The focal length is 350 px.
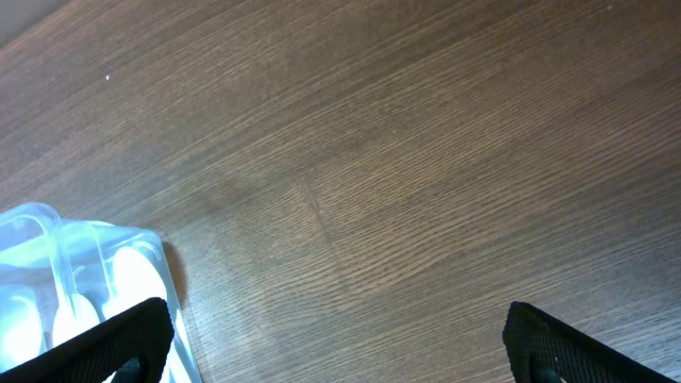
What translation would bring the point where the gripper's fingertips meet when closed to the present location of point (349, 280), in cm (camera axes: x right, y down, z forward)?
(0.9, 3.0, 15.6)

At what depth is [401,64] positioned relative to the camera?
26.4 cm

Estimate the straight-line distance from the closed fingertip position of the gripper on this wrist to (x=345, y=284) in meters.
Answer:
0.160

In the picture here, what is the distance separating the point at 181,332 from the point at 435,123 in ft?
0.837

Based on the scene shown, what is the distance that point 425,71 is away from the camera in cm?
26.0

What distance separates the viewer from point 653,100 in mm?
225

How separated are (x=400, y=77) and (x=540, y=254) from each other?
15.9 cm

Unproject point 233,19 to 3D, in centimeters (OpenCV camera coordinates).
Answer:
(-9.1, -15.1, 30.3)

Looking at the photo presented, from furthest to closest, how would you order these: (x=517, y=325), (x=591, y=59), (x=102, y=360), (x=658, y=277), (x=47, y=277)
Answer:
(x=47, y=277)
(x=591, y=59)
(x=658, y=277)
(x=517, y=325)
(x=102, y=360)

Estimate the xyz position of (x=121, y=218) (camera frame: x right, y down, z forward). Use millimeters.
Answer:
(-188, 25, 299)

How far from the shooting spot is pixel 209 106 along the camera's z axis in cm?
29.6

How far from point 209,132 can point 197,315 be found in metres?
0.150

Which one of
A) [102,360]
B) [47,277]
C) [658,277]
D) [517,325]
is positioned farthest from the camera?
[47,277]

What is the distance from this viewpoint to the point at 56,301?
30.0 centimetres

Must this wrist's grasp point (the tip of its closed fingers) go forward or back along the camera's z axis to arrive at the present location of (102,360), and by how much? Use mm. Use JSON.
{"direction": "back", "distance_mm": 27}

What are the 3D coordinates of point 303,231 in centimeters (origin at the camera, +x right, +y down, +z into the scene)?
(-2.5, 3.1, 26.3)

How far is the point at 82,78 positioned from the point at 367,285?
33.1 centimetres

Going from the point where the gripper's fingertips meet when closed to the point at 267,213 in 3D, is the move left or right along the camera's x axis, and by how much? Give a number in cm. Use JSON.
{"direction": "left", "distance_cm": 5.4}

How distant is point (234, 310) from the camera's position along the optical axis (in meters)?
0.266

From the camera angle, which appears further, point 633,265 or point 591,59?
point 591,59

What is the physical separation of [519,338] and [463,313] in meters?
0.156

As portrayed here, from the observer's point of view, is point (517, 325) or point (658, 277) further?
point (658, 277)

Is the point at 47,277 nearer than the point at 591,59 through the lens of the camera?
No

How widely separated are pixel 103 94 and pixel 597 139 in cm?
40.9

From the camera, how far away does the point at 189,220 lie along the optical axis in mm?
285

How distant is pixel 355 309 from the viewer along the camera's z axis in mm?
247

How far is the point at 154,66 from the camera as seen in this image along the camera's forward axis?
314mm
